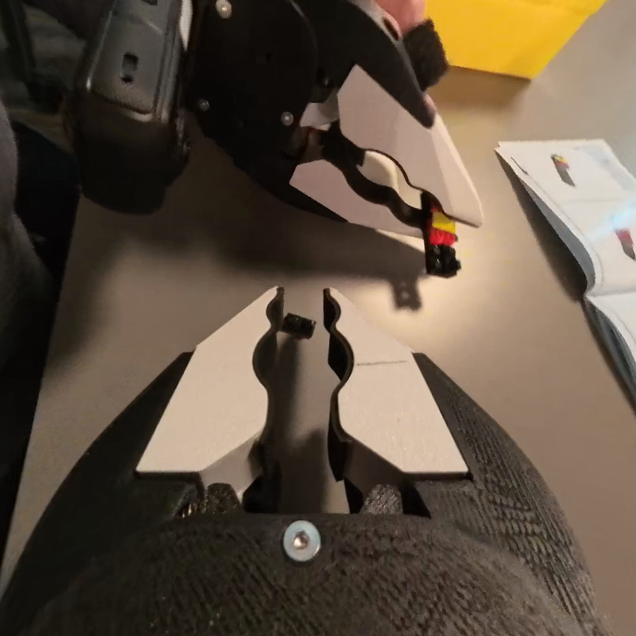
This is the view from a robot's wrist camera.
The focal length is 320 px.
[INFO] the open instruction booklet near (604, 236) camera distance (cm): 21.4
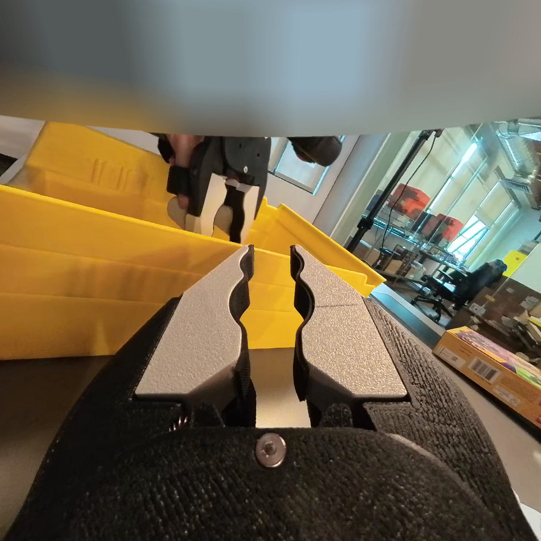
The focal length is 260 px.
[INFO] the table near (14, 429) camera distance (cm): 12.0
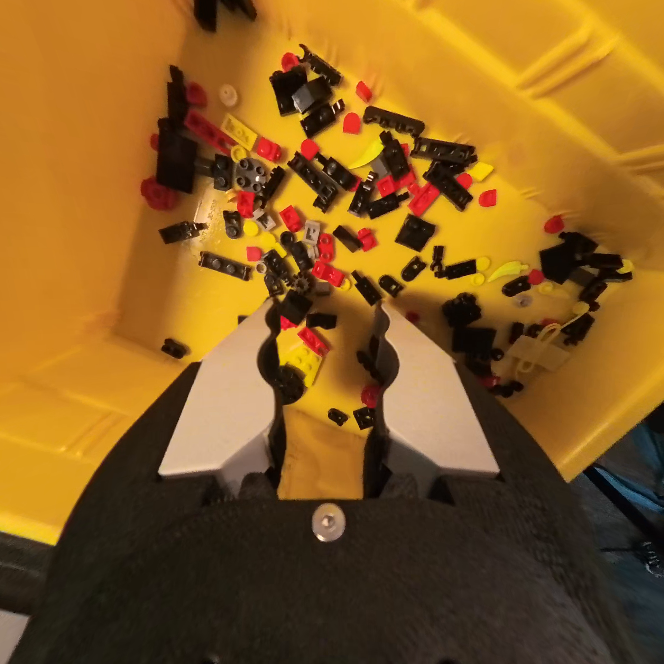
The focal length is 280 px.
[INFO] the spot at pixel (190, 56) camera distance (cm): 12.6
